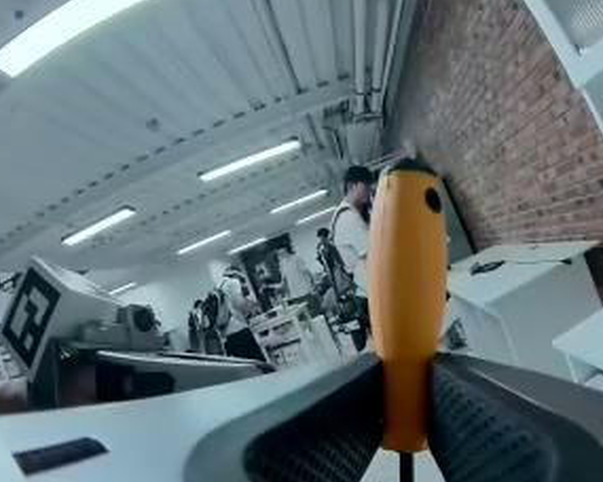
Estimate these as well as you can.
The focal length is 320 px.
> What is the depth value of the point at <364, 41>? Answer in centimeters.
205.9 cm
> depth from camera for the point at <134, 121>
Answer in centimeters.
288.0 cm
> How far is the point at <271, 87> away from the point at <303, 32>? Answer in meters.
0.769 m
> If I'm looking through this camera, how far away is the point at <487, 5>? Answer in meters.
1.058 m
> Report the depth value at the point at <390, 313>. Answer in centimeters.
10.0 cm
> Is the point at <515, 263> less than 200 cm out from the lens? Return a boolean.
true
